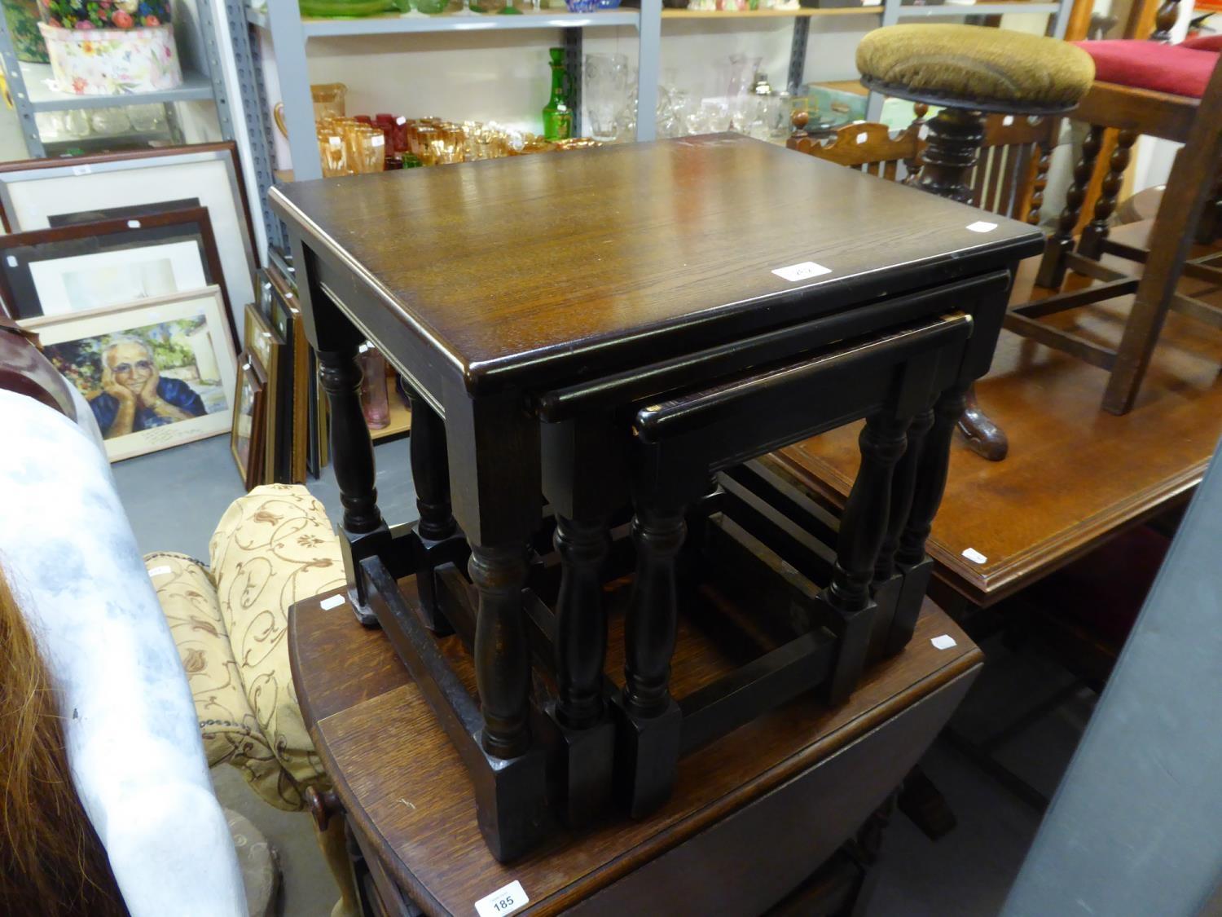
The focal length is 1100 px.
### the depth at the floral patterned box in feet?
around 6.9 feet

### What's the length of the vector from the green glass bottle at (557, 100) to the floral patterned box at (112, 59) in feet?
around 3.1 feet

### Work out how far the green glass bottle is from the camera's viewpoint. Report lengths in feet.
around 8.4 feet

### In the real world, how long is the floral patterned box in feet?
around 0.8 feet

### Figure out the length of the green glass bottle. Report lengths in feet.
around 0.7 feet

